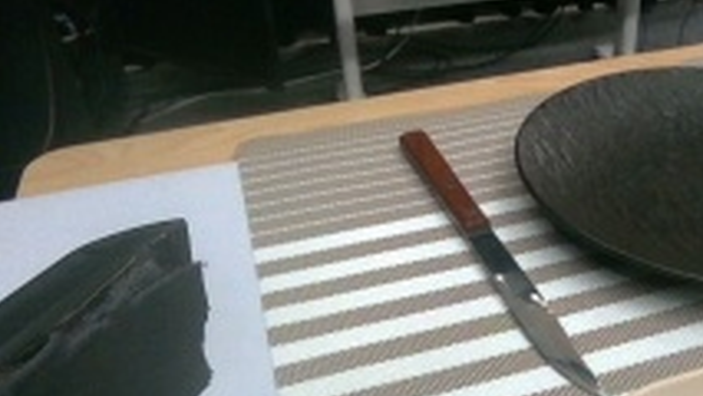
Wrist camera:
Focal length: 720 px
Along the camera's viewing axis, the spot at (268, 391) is 0.272 m out.
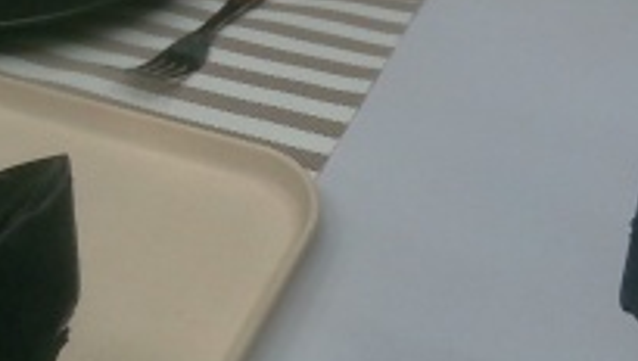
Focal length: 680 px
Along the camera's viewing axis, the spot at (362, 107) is 0.296 m out.
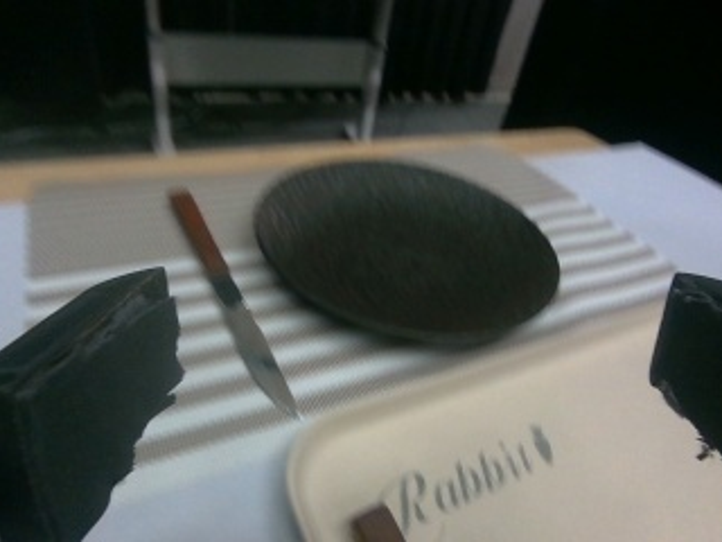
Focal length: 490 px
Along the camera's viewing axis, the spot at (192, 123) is 1.913 m out.
